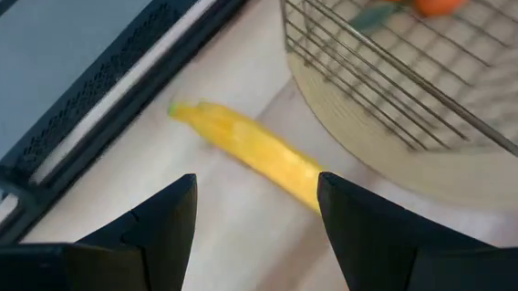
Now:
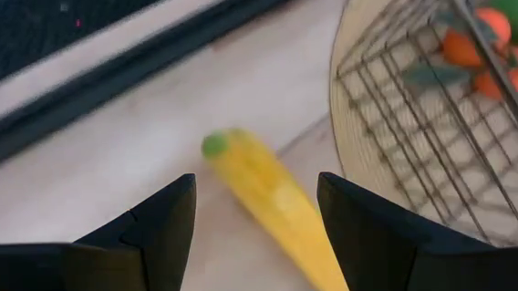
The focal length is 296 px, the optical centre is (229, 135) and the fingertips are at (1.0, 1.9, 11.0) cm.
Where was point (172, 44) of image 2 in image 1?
[163, 67]
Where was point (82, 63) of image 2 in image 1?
[113, 99]
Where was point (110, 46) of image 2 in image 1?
[128, 82]
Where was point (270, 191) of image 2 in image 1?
[230, 132]
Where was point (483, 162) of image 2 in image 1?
[451, 74]
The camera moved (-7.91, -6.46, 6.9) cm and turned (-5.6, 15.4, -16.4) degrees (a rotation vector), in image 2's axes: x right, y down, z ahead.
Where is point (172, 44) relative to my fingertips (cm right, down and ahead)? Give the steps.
Same point in image 1: (163, 67)
Lens distortion: small
Corrected for the turn = (163, 67) rotated by (5.6, -15.4, 16.4) degrees = (100, -3)
Disparity in x = 100 − 172 = -72 px
Pixels from centre = 100 − 229 = -129 px
Depth = (focal length × move right − pixels from centre × move ahead) ÷ disparity = (296 × (-7.91) − (-129) × 6.9) ÷ (-72) = (-2341.36 − (-890.1)) ÷ (-72) = -1451.26 ÷ (-72) = 20.2 cm
Right of the camera = (x − centre x) × depth ÷ focal length = (172 − 229) × 20.2 ÷ 296 = -3.9 cm
Down from the camera = (y − centre y) × depth ÷ focal length = (44 − 135) × 20.2 ÷ 296 = -6.2 cm
Offset = (right, down, depth) − fingertips = (-3.9, -6.2, 20.2) − (1.0, 1.9, 11.0) = (-4.9, -8.1, 9.2) cm
Would closing now pinch that exact spot? no
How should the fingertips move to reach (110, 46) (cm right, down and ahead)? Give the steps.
Same point in image 1: (128, 82)
Lens distortion: small
Corrected for the turn = (128, 82) rotated by (5.6, -15.4, 16.4) degrees = (52, -2)
Disparity in x = 52 − 110 = -58 px
Pixels from centre = 52 − 229 = -177 px
Depth = (focal length × move right − pixels from centre × move ahead) ÷ disparity = (296 × (-7.91) − (-177) × 6.9) ÷ (-58) = (-2341.36 − (-1221.3)) ÷ (-58) = -1120.06 ÷ (-58) = 19.3 cm
Right of the camera = (x − centre x) × depth ÷ focal length = (110 − 229) × 19.3 ÷ 296 = -7.8 cm
Down from the camera = (y − centre y) × depth ÷ focal length = (46 − 135) × 19.3 ÷ 296 = -5.8 cm
Offset = (right, down, depth) − fingertips = (-7.8, -5.8, 19.3) − (1.0, 1.9, 11.0) = (-8.8, -7.7, 8.3) cm
Would closing now pinch that exact spot? no
